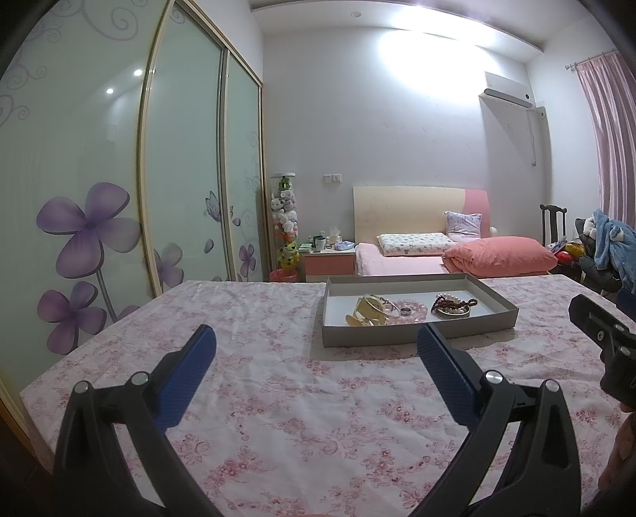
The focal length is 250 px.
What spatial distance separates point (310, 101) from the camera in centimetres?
214.5

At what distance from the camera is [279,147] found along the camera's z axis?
2293 mm

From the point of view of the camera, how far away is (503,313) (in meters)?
0.293

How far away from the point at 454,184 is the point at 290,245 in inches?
70.61

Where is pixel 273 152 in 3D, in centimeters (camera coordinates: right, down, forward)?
(-44.7, -109.3, 230.8)

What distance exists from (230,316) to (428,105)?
105.81 inches

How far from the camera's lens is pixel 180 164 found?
3.558 ft

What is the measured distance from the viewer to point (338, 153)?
7.381 ft

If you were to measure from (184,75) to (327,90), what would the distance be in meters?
1.618

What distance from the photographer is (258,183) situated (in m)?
2.255

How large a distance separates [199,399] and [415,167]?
2.506 metres

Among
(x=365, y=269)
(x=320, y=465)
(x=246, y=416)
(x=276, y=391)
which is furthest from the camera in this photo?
(x=365, y=269)

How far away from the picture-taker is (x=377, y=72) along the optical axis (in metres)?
1.982

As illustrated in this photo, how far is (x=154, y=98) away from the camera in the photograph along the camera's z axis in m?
0.752

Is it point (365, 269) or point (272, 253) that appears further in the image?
point (272, 253)

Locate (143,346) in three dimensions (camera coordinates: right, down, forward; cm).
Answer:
(-28.2, 14.2, 30.4)
